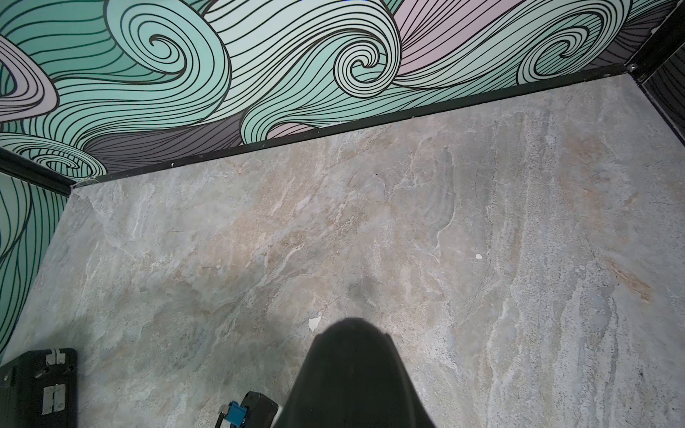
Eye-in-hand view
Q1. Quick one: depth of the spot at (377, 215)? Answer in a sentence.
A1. Looking through the camera, the spot at (377, 215) is about 38.9 cm away.

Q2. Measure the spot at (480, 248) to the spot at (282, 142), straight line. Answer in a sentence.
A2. In the real scene, the spot at (480, 248) and the spot at (282, 142) are separated by 41.0 cm, point to point.

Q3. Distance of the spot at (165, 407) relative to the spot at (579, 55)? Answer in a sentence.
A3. The distance separating the spot at (579, 55) and the spot at (165, 407) is roughly 84.4 cm.

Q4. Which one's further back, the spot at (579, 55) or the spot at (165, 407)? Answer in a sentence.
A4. Of the spot at (579, 55) and the spot at (165, 407), the camera is farther from the spot at (579, 55).

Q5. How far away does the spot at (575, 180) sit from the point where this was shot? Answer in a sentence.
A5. Seen from the camera, the spot at (575, 180) lies at a depth of 35.6 cm.

